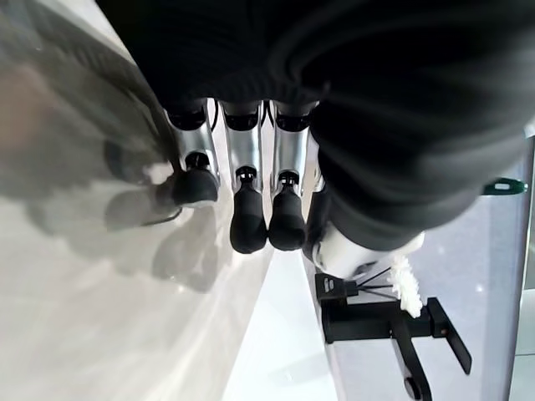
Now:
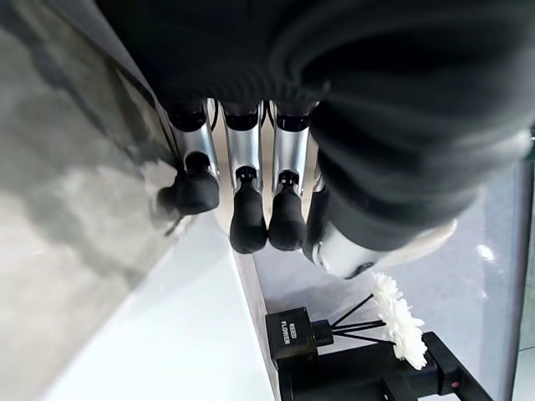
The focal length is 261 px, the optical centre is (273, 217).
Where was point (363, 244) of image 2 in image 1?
on the gripper
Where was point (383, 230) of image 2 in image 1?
on the gripper
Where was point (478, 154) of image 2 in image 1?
on the gripper
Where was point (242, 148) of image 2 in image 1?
moved
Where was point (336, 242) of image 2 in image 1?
on the gripper
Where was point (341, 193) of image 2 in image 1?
on the gripper
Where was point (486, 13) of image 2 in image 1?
on the gripper
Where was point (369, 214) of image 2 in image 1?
on the gripper
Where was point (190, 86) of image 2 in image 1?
on the gripper
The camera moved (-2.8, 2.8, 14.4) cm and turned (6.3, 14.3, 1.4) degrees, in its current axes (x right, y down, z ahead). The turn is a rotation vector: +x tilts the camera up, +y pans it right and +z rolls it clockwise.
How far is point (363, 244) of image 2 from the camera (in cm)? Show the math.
Match in image 1: it moves with the camera, so can't triangulate
Depth by eye: about 9.0 cm
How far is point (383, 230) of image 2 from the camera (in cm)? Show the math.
Match in image 1: it moves with the camera, so can't triangulate
Depth by eye: about 7.7 cm
